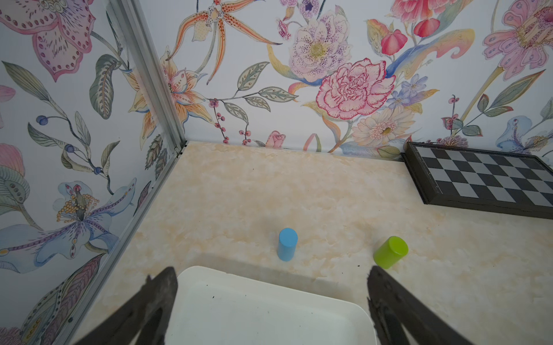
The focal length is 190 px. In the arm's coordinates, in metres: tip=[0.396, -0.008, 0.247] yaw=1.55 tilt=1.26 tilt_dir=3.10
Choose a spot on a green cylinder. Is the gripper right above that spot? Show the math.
Green cylinder: at (392, 250)
Going straight down, the gripper lands at: (265, 340)
Gap right in the image ≈ 0.191 m
Gap up in the image ≈ 0.093 m
Image right, in the arm's axes = (cos(yaw), sin(yaw)) = (cos(1.55), sin(1.55)) = (0.021, 1.000)
Image up, in the arm's axes = (-sin(yaw), cos(yaw)) = (-1.000, 0.021)
Move = gap right × image right + gap up × image up = 0.191 × (0.021, 1.000) + 0.093 × (-1.000, 0.021) = (-0.089, 0.193) m
Goal = tip + move = (0.396, -0.008) + (-0.089, 0.193) = (0.307, 0.185) m
Length of the move = √((-0.089)² + 0.193²) = 0.213 m
Lined up (within 0.02 m)? 0.213 ≥ 0.02, so no
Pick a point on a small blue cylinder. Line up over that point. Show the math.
Small blue cylinder: at (287, 236)
Going straight down, the gripper lands at: (265, 340)
Gap right in the image ≈ 0.030 m
Gap up in the image ≈ 0.113 m
Image right, in the arm's axes = (cos(yaw), sin(yaw)) = (cos(1.55), sin(1.55)) = (0.021, 1.000)
Image up, in the arm's axes = (-sin(yaw), cos(yaw)) = (-1.000, 0.021)
Move = gap right × image right + gap up × image up = 0.030 × (0.021, 1.000) + 0.113 × (-1.000, 0.021) = (-0.112, 0.032) m
Goal = tip + move = (0.396, -0.008) + (-0.112, 0.032) = (0.284, 0.024) m
Length of the move = √((-0.112)² + 0.032²) = 0.116 m
Lined up before the move (within 0.02 m)? 0.116 ≥ 0.02, so no
